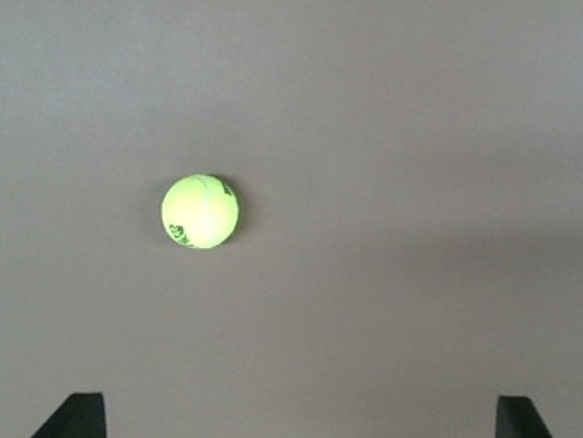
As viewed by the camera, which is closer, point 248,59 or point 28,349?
point 248,59

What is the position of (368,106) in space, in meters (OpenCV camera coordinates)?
(0.075, -0.108, 0.632)

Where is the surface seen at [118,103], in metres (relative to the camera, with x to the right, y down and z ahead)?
(-0.164, -0.111, 0.644)

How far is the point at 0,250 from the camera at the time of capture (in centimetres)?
67.5

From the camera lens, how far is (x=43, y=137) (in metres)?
0.653

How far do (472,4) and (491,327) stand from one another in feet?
1.051

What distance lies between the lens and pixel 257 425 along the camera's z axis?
0.694 m

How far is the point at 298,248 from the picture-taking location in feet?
2.165

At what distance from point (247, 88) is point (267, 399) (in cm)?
31.4

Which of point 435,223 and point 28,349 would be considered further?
point 28,349

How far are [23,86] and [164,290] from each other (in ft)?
0.782

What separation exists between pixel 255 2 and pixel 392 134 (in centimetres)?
18.1

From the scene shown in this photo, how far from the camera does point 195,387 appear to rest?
69.0 centimetres

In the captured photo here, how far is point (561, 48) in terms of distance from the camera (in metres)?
0.613

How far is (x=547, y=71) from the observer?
0.617 m

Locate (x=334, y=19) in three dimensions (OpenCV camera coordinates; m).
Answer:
(0.041, -0.190, 0.620)

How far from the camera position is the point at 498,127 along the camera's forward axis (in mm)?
629

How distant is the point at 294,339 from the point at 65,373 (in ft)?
0.767

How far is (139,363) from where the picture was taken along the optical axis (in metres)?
0.688

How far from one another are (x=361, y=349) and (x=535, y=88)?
1.022 feet
